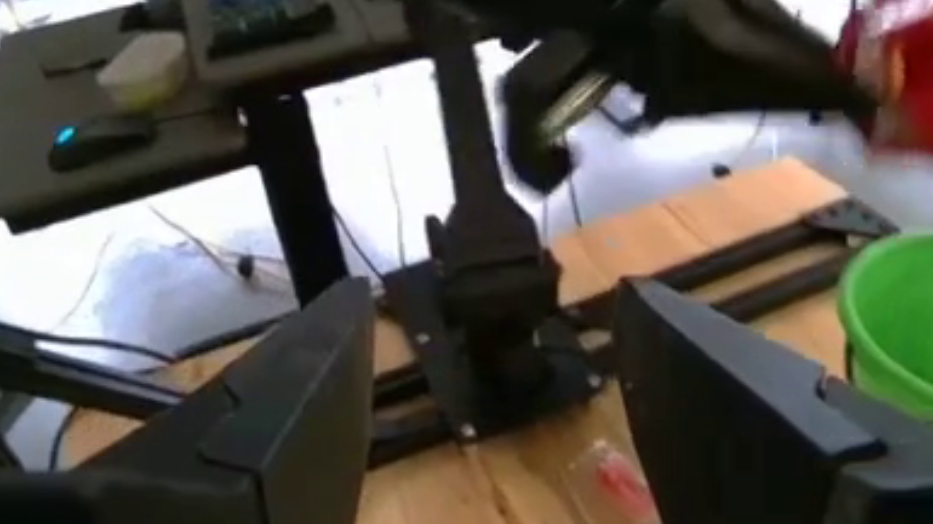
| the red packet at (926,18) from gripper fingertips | 7.9 inches |
